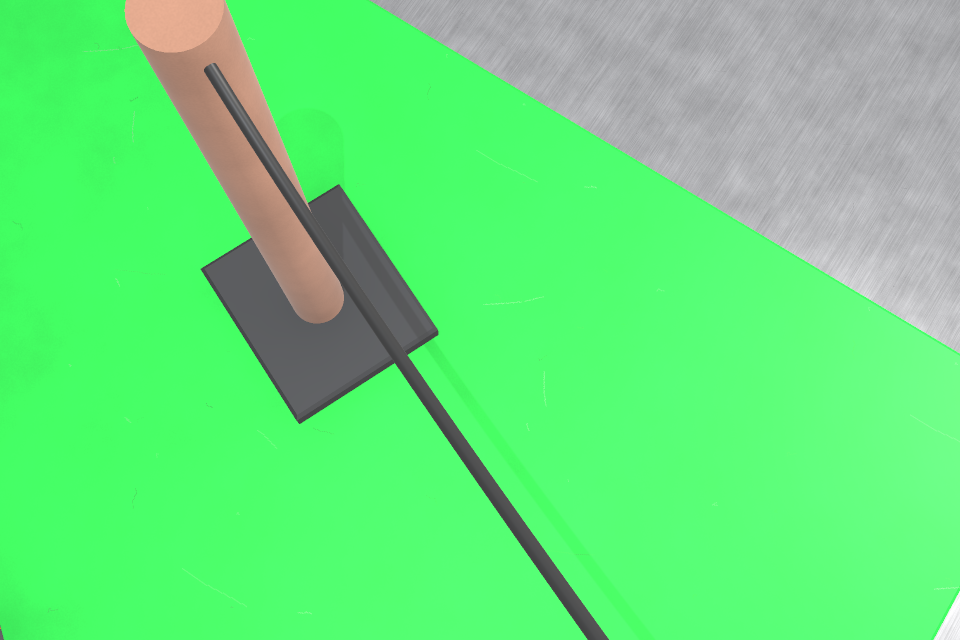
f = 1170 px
**Question:** How far does point [10, 163] lie from the point of view of this shot? Answer in a sentence.
**Answer:** The scene depth at point [10, 163] is 66.6 cm.

**Question:** Looking at this photo, what's the depth of point [246, 338]? Answer in a sentence.
**Answer:** Measured from the camera, point [246, 338] is 62.6 cm away.

**Question:** Quick one: point [236, 5] nearer the lens than point [592, 42]?
**Answer:** Yes

**Question:** Depth reading at point [236, 282]? Answer in a sentence.
**Answer:** The scene depth at point [236, 282] is 63.3 cm.

**Question:** Report the depth value at point [638, 183]. Answer in a sentence.
**Answer:** The distance between the camera and point [638, 183] comes out to 66.4 cm.

**Question:** What's the depth of point [723, 291] in this frame? Answer in a sentence.
**Answer:** The camera sees point [723, 291] at a depth of 64.8 cm.

